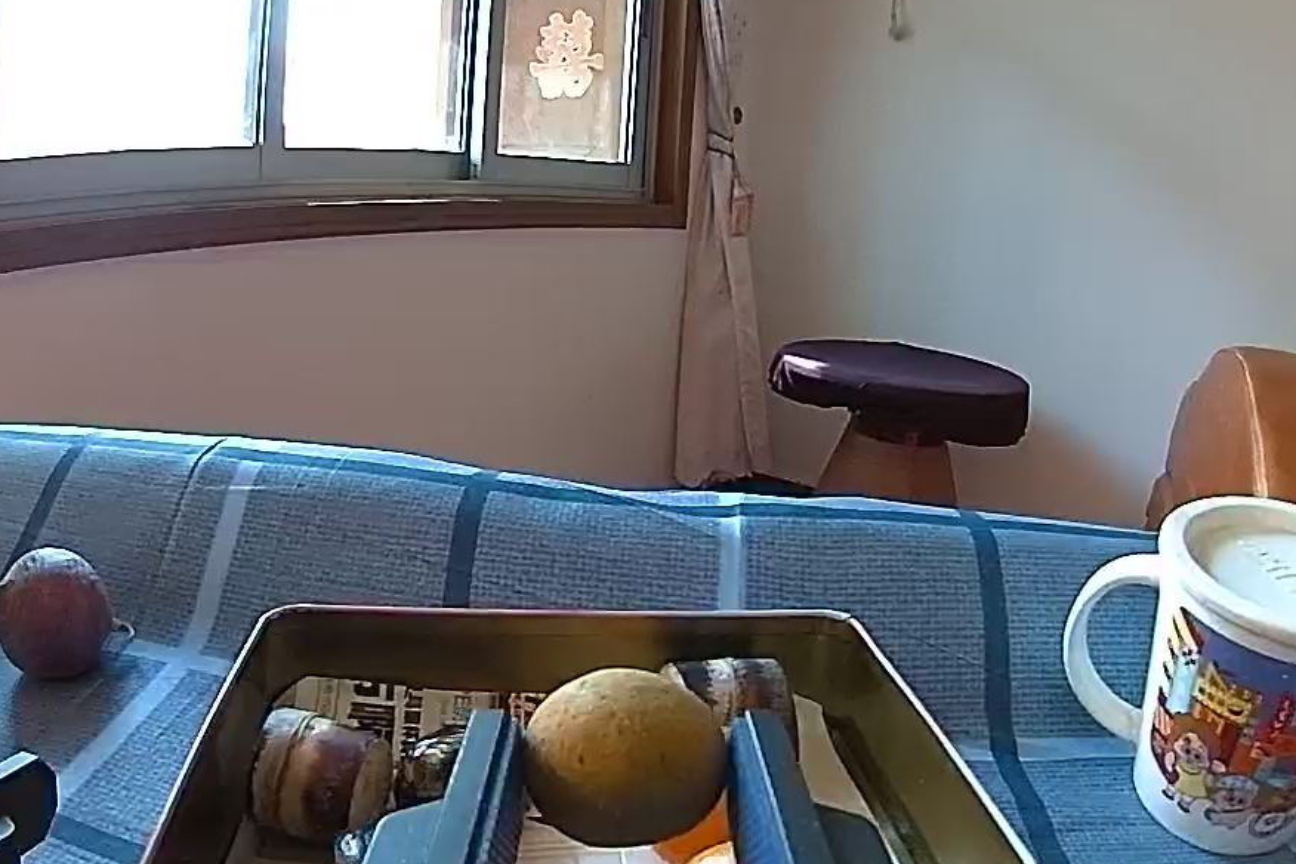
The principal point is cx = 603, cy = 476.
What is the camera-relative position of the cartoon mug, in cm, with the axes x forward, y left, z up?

(22.1, -20.4, -3.2)

